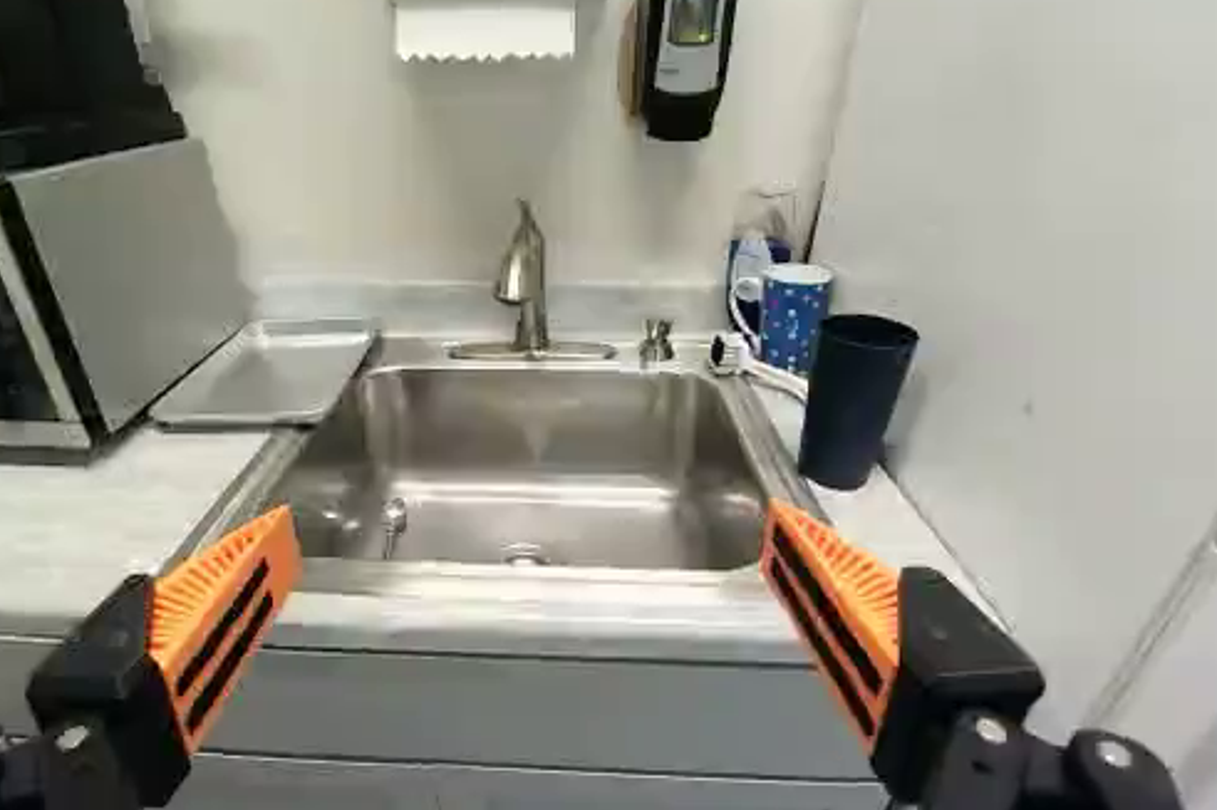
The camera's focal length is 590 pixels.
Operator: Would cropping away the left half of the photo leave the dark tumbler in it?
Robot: yes
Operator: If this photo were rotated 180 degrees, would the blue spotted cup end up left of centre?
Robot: yes
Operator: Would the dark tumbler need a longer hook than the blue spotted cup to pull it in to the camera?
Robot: no
